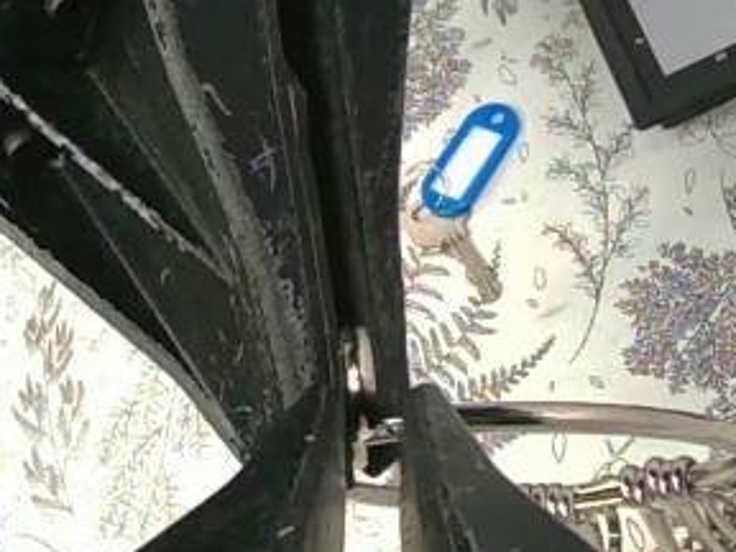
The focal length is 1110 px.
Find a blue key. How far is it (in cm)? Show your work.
Location: (463, 157)
Endpoints: (433, 215), (508, 103)
Size in pixels = sqrt((508 - 433)^2 + (215 - 103)^2) = 135 px
True size ≈ 5.1 cm
Distance from the camera = focal length * true size / size in pixels = 1110 * 5.1 / 135 = 41.9 cm
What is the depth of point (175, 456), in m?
0.41
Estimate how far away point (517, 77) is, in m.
0.42
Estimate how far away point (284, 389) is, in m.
0.16
